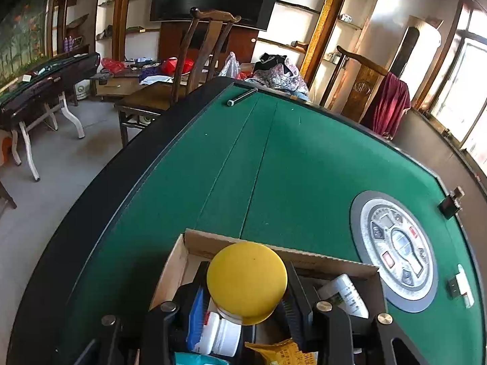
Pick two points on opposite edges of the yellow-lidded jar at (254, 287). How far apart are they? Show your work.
Physical span ≈ 3.8 cm
Endpoints: (211, 259), (278, 304)
Span in the image = √((278 − 211)² + (304 − 259)²) = 81 px
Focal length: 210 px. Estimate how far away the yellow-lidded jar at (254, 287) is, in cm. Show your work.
Distance from the camera = focal length × physical span / span in the image = 210 × 3.8 / 81 = 9.9 cm
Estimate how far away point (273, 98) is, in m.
0.500
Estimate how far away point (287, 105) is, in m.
0.491
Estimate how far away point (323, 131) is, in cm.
43.9
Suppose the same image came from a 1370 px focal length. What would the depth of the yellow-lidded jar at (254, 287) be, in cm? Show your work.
Distance from the camera = focal length × physical span / span in the image = 1370 × 3.8 / 81 = 64.3 cm
